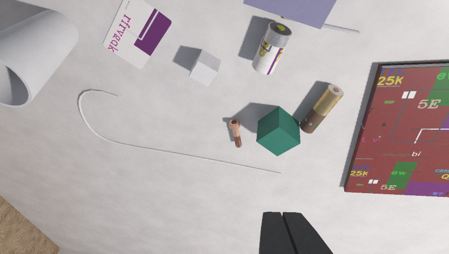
> 70 mm forward along the gripper axis — would that still leave it short of the cup seen at [33, 55]?
Yes.
> For the fingertips, which is closer: the bolt seen at [235, 131] or the driver bit seen at [334, 28]?
The driver bit.
> Please say distance from gripper finger tip until the battery seen at [321, 108]. (Unit: millimetres) Roughly is fine.
251 mm.
> Check whether the end effector's approach axis comes within 30 mm of the battery seen at [271, 47].
No.
> Tell the distance of the fingers tips to the block seen at [205, 68]. (Unit: millimetres) Roughly is fine.
230 mm.
> How far does the card seen at [136, 32] lie from the point of view of this shot in millimetres? Roughly is fine.
320 mm.
